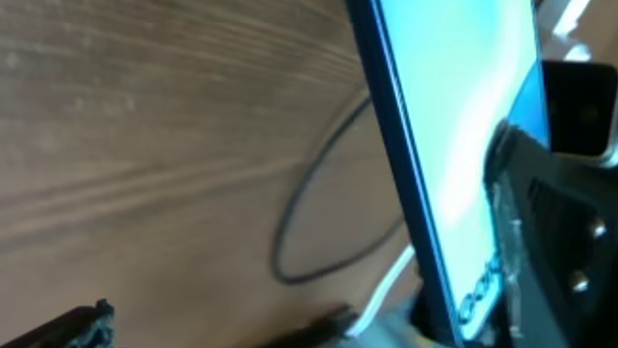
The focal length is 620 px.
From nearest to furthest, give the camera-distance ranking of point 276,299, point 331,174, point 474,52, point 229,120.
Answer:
point 474,52 → point 229,120 → point 331,174 → point 276,299

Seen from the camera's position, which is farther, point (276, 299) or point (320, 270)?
point (320, 270)

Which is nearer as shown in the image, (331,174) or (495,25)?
(495,25)

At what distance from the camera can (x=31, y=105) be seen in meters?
0.23

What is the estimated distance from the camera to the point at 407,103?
0.433ft

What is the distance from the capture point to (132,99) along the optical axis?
0.26m

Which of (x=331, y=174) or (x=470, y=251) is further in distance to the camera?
(x=331, y=174)

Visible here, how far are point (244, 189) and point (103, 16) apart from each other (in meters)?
0.16

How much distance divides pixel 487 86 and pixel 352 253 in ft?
1.45

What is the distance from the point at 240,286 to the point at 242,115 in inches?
6.71

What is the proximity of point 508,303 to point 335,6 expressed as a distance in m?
0.19

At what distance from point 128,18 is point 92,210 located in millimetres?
95

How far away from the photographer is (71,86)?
23.6 centimetres

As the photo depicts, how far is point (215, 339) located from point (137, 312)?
0.379 ft

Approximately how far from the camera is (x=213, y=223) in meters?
0.37

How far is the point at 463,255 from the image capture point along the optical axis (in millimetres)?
163

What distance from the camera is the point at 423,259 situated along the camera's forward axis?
156mm

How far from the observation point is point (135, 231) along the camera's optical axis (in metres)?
0.32

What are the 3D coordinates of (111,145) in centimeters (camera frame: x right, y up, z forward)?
(-7.9, 1.2, 27.0)

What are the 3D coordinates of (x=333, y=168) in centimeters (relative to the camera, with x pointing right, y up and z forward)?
(1.8, 0.4, 43.8)

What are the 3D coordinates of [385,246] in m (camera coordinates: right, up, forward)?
(0.081, -0.075, 0.650)

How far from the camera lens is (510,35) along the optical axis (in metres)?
0.16

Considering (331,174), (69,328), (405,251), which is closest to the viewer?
(69,328)
